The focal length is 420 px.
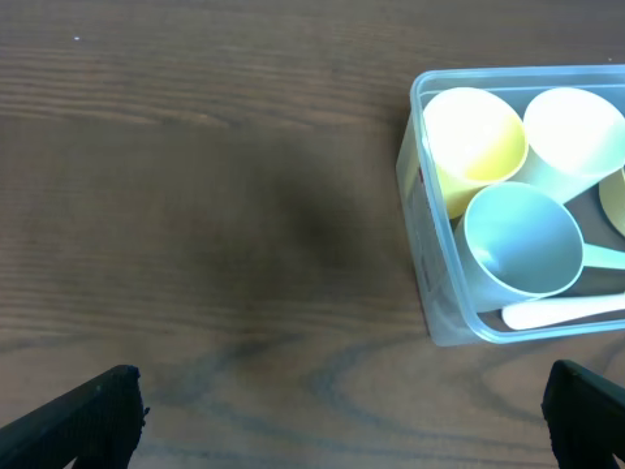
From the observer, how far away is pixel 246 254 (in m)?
0.331

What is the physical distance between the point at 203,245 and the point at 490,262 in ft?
0.738

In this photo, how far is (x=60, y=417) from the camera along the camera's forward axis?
0.071 meters

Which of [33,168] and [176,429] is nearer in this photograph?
[176,429]

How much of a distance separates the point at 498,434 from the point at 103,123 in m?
0.397

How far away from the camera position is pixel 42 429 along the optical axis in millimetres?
68

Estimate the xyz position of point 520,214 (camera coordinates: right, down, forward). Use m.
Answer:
(0.143, -0.014, 0.283)

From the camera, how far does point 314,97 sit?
393 mm

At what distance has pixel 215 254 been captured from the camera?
0.330m

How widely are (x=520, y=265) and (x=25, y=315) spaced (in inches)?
14.06

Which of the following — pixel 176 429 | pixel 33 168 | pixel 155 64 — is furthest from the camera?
pixel 155 64

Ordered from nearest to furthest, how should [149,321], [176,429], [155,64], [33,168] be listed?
1. [176,429]
2. [149,321]
3. [33,168]
4. [155,64]

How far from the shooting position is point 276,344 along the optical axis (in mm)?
306

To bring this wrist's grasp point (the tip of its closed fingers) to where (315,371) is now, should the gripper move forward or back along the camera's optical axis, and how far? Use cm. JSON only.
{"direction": "forward", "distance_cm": 20.5}

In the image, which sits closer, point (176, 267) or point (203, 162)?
point (176, 267)

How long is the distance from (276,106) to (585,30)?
35.9cm

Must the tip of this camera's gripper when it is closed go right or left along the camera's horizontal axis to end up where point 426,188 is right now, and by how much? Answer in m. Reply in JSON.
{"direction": "right", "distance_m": 0.064}

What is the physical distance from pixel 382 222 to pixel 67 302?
0.243 m

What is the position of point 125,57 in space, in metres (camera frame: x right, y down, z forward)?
(-0.172, -0.163, 0.398)

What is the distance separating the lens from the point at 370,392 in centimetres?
29.6

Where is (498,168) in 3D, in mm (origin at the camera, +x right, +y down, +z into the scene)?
(133, -47, 296)

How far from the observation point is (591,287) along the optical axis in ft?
1.088

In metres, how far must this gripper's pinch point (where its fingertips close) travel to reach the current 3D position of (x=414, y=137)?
0.209

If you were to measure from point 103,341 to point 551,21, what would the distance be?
538 mm

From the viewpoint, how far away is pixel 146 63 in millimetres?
397

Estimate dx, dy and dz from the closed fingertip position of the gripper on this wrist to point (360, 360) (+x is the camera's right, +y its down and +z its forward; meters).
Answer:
(0.030, 0.057, 0.210)

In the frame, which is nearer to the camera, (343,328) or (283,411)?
(283,411)
